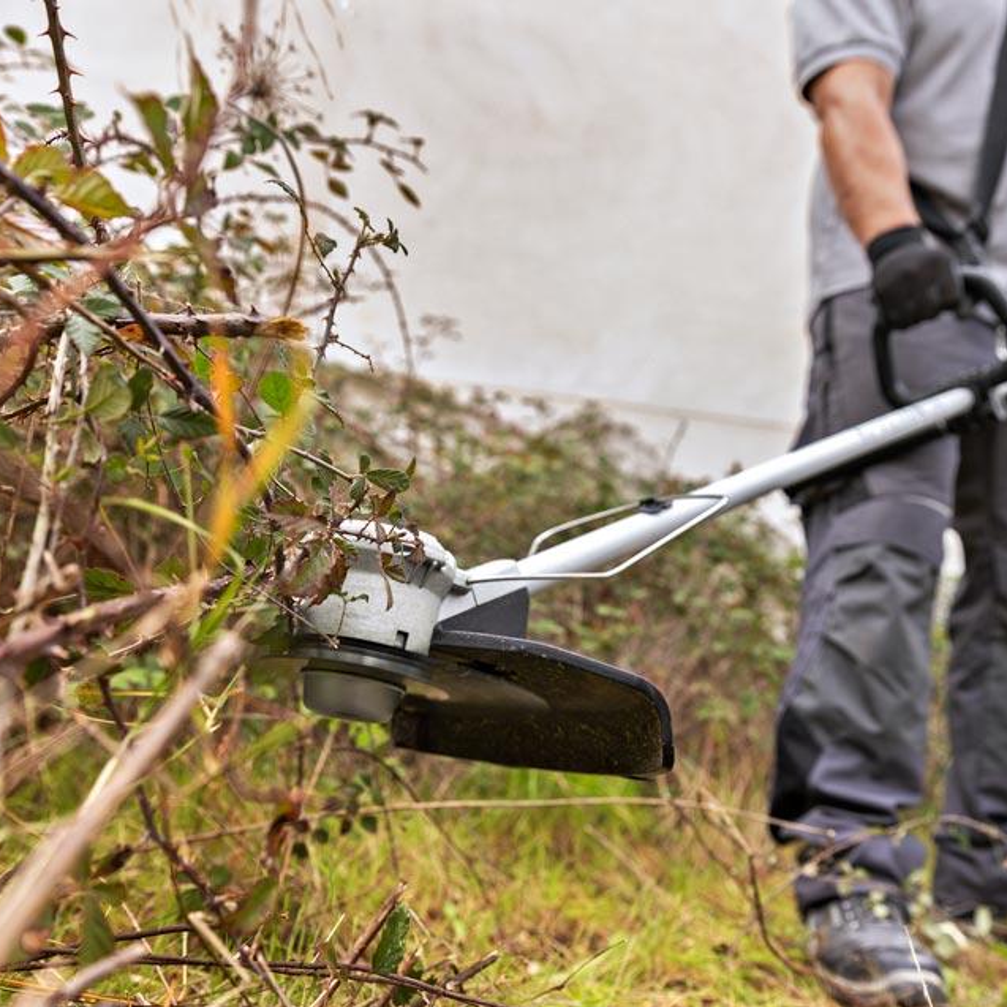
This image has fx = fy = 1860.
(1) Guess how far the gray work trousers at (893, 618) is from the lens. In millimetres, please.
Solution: 2712 mm
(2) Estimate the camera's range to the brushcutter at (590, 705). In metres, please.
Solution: 1.861 m
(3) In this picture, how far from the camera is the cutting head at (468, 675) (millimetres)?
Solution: 1855 mm
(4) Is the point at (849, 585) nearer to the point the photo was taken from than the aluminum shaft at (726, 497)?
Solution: no
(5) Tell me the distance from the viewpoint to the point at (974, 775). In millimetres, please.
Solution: 3049 mm
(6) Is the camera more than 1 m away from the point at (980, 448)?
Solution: yes
